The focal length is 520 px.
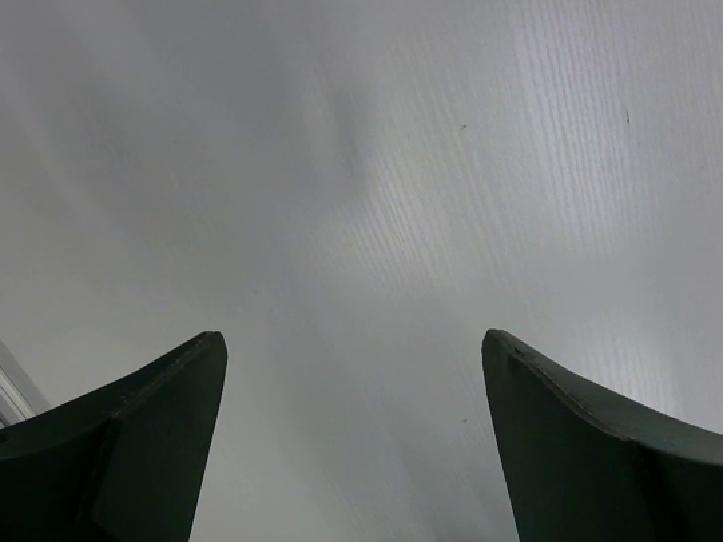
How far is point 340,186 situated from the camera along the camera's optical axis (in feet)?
0.866

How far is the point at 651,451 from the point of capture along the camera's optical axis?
6.6cm

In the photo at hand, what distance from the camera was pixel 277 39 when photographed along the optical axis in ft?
0.775

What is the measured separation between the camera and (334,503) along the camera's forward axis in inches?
13.29

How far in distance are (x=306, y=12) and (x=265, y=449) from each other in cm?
24.2

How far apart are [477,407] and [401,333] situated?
0.244 feet

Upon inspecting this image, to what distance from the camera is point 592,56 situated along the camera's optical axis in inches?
10.10

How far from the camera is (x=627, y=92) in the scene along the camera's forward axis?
26.5cm

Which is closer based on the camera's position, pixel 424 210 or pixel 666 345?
pixel 424 210

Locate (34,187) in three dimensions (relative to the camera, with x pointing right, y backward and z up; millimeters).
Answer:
(-158, -246, 40)

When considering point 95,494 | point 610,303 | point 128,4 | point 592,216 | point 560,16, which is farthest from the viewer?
point 610,303

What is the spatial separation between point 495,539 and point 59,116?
1.231 feet

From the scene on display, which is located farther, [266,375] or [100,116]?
[266,375]

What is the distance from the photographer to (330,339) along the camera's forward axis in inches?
11.58

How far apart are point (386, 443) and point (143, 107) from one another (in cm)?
23.5

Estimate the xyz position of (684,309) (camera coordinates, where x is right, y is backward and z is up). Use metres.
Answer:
(0.195, -0.316, -0.023)

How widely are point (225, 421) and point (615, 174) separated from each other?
0.259 meters

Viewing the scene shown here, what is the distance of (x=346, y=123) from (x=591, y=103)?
124mm

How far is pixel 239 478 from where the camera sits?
0.321 metres

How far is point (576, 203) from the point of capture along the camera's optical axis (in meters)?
0.283

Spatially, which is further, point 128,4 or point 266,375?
point 266,375

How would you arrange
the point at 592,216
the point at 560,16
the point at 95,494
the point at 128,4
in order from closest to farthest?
1. the point at 95,494
2. the point at 128,4
3. the point at 560,16
4. the point at 592,216

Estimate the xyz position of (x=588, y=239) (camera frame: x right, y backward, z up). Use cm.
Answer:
(12.6, -29.2, 1.7)
